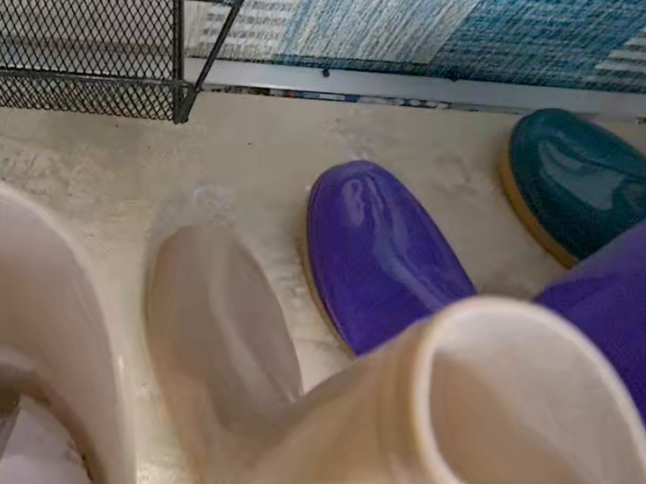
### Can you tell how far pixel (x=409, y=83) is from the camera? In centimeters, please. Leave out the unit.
55.4

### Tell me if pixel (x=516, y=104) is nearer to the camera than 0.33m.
No.

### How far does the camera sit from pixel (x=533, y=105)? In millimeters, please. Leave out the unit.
595

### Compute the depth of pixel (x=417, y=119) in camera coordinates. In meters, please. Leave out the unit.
0.522

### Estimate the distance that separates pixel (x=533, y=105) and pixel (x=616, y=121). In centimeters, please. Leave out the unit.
7.1

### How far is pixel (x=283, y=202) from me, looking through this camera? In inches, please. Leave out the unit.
17.8

